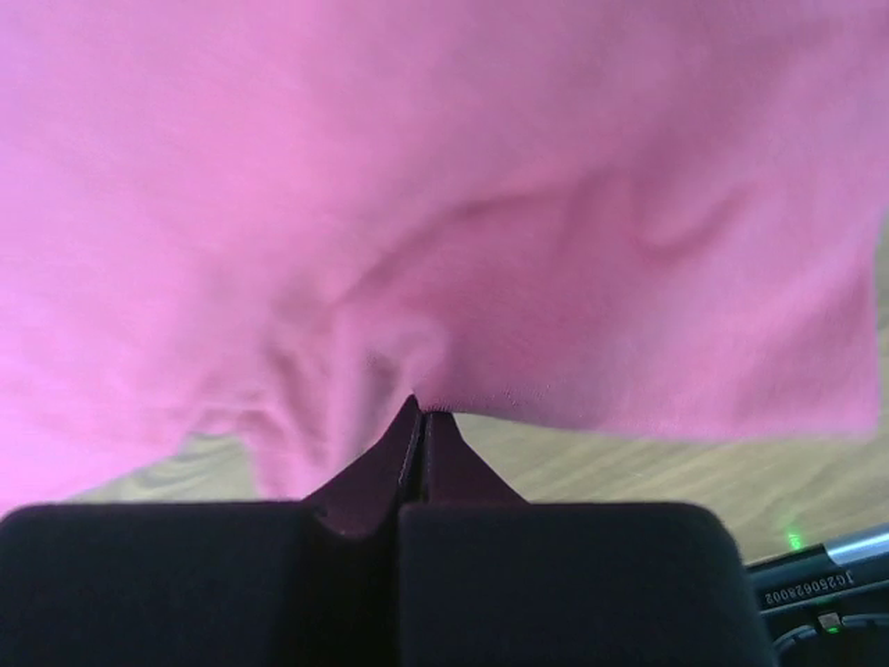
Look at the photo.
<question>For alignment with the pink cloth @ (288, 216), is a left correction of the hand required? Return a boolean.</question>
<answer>True</answer>
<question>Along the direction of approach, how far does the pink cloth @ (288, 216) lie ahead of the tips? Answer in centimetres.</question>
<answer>3.9</answer>
